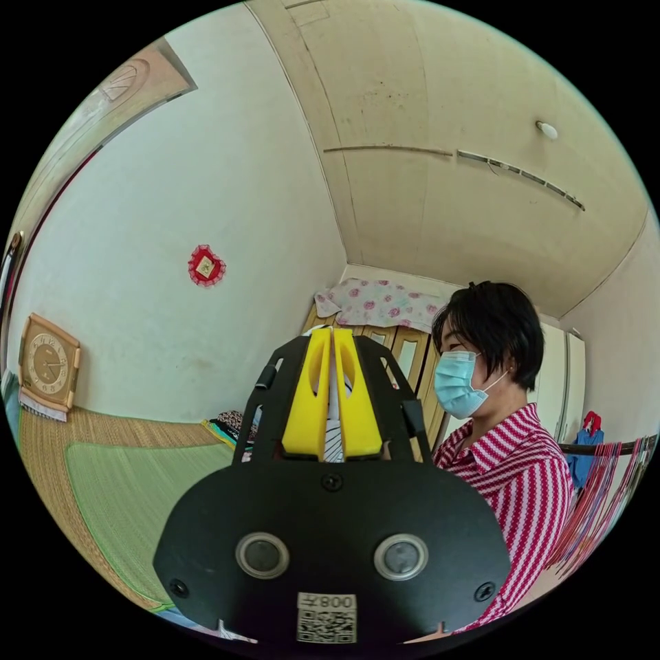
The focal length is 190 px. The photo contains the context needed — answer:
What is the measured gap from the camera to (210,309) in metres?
1.124

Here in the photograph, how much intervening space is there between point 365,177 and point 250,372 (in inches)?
86.72

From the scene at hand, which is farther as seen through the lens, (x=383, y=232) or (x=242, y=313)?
(x=383, y=232)

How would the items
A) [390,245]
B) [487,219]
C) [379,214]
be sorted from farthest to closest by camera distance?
[390,245]
[379,214]
[487,219]

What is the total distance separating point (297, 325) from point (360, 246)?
146.3 centimetres

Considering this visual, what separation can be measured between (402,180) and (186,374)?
239.7cm

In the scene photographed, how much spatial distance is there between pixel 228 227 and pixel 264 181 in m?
0.499

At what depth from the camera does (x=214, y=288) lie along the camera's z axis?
111.2 centimetres

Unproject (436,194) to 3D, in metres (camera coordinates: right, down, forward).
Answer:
(0.987, -1.361, 1.388)

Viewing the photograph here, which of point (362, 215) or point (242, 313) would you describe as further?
point (362, 215)

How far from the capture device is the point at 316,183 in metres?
1.684

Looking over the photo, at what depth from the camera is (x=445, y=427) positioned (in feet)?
5.228

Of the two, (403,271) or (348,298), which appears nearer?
(348,298)

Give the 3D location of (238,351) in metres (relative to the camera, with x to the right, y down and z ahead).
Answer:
(-0.769, 0.115, 1.468)

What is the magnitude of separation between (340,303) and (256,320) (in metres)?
1.018

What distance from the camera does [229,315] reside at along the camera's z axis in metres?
1.291

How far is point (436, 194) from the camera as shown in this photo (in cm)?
139.6

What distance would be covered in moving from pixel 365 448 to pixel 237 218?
4.880 feet

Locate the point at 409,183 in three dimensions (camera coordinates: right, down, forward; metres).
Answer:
(0.721, -1.459, 1.409)

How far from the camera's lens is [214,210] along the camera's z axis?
0.910 meters

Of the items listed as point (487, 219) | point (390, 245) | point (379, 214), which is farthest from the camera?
point (390, 245)

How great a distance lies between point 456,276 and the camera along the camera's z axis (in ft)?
7.646

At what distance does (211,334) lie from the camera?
1184 millimetres
